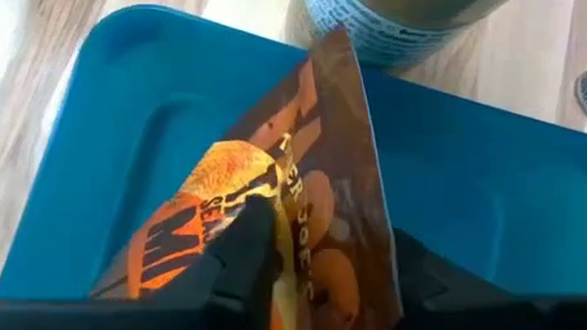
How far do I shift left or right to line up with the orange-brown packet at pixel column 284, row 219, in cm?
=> 0.5 centimetres to the left
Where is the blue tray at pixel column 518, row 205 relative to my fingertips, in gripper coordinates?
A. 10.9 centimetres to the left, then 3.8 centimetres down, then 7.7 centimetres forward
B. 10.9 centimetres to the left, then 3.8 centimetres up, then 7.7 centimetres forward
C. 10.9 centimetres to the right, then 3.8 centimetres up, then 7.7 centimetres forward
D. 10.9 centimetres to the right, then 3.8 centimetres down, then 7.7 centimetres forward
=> D. 10.9 centimetres to the right, then 3.8 centimetres down, then 7.7 centimetres forward
